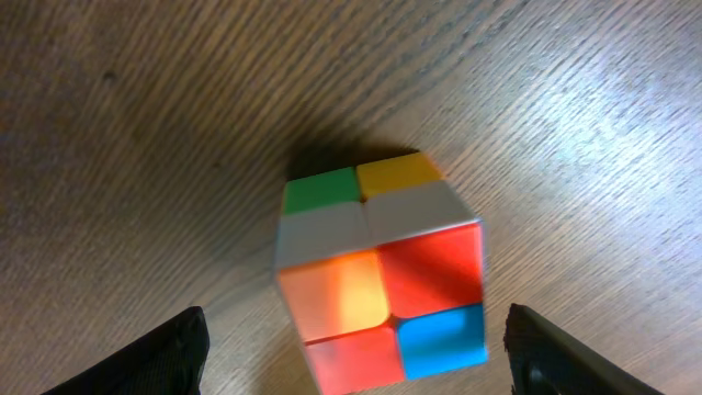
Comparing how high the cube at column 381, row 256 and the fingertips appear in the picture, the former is higher.
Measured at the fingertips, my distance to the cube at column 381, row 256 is 25 mm.
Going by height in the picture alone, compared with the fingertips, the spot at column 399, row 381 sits lower.
